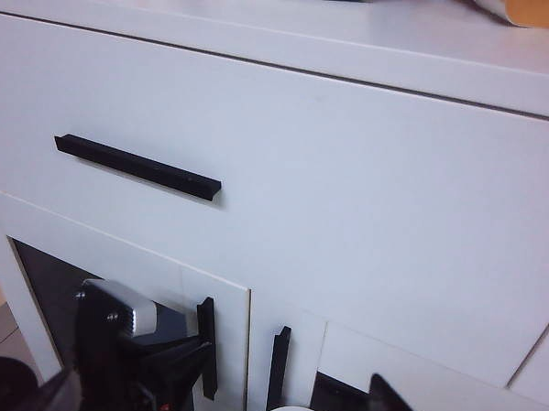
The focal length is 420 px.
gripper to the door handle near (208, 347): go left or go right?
left
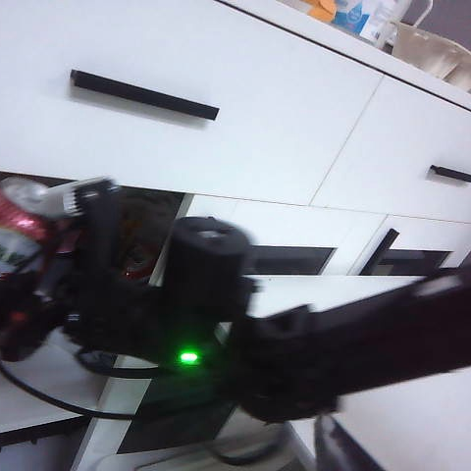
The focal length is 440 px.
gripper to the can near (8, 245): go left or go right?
left
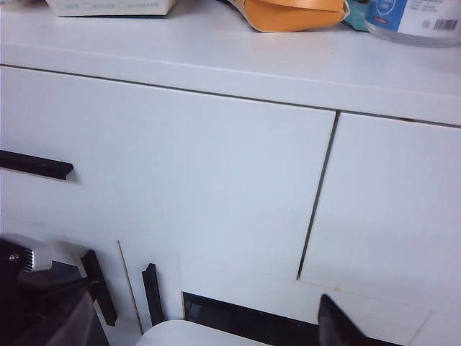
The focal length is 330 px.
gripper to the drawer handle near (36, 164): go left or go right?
left
